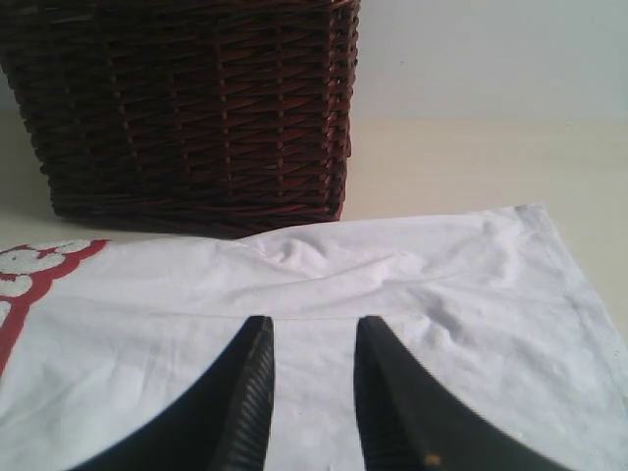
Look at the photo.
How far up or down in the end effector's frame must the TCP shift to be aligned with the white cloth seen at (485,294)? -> Down 5 in.
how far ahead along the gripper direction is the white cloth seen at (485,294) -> 9 in.
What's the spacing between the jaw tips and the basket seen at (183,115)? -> 12 in.
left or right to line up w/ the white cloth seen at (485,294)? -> Right.
